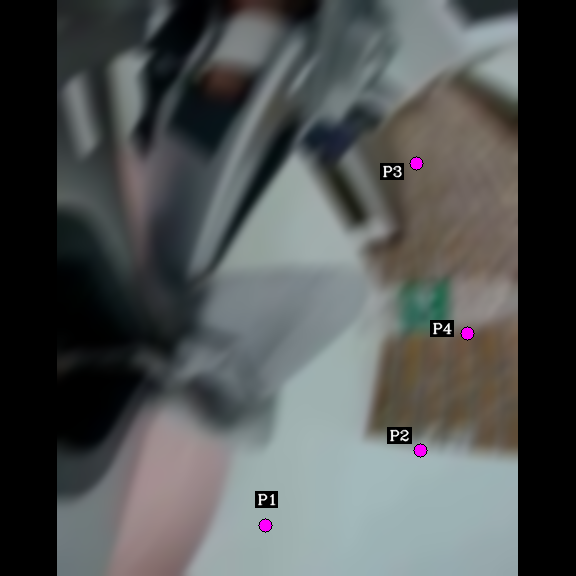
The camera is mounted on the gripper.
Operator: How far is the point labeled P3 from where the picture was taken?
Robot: Estimated at 1022 mm.
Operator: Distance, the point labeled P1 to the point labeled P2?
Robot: roughly 239 mm
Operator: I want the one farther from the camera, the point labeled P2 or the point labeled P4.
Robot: I think the point labeled P4.
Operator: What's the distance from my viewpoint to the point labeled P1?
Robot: Roughly 128 mm.
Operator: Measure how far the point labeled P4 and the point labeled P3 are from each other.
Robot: The distance is about 894 mm.
